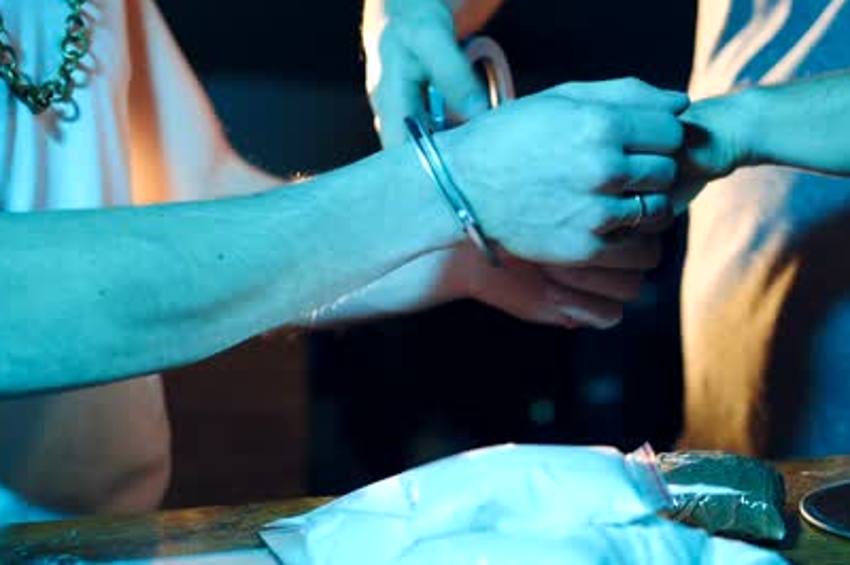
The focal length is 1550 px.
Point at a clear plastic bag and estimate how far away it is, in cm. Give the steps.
Pixel: (725, 493)
Opposite edges: (657, 461), (780, 517)
Span in pixels = √((780 − 657)² + (517 − 461)²) = 135 px
Physical span ≈ 7.0 cm
Distance = focal length × physical span ÷ span in pixels = 1550 × 7.0 ÷ 135 = 80.4 cm
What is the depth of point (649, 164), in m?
0.926
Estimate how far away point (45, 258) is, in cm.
82.3
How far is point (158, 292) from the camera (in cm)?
83.8
